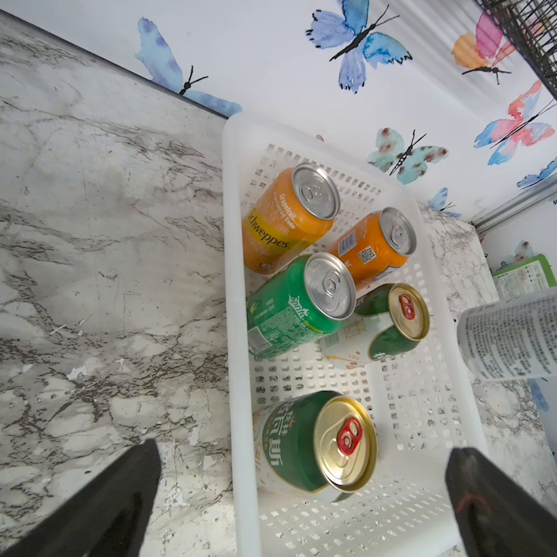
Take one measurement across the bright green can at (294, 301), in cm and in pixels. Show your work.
Actual size ≈ 5.7 cm
Edges: (282, 270), (311, 341)
Apparent size = sqrt((311 - 282)^2 + (341 - 270)^2) = 77 px
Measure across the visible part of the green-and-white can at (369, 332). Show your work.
Actual size ≈ 11.8 cm
Edges: (328, 358), (424, 300)
Apparent size = sqrt((424 - 328)^2 + (358 - 300)^2) = 112 px
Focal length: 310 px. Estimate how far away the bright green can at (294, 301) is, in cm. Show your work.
Depth = focal length * actual size / apparent size = 310 * 5.7 / 77 = 22.9 cm
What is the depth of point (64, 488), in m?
0.208
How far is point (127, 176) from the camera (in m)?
0.309
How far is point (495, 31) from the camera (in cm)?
39.4
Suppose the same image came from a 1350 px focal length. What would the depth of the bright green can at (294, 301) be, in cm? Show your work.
Depth = focal length * actual size / apparent size = 1350 * 5.7 / 77 = 99.9 cm
